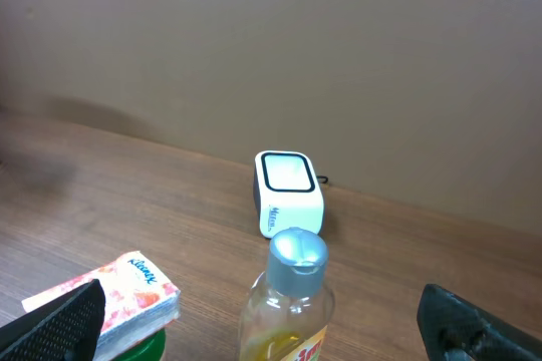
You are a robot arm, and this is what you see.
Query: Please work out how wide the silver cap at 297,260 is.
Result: About 3.0 centimetres
